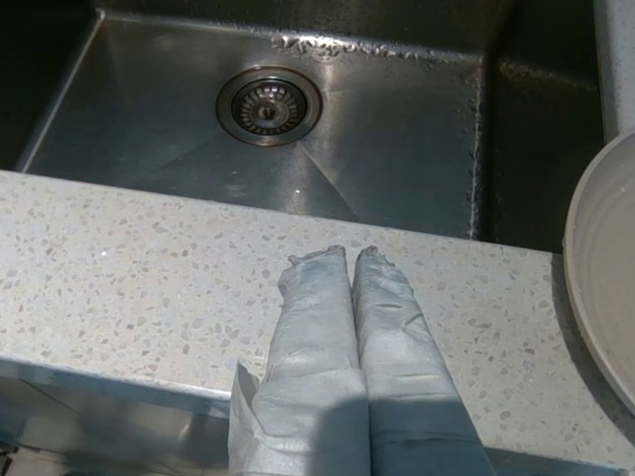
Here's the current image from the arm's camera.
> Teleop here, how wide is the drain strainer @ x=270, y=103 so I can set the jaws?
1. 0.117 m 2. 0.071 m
1
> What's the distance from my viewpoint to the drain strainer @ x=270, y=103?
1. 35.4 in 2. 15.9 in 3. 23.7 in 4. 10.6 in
3
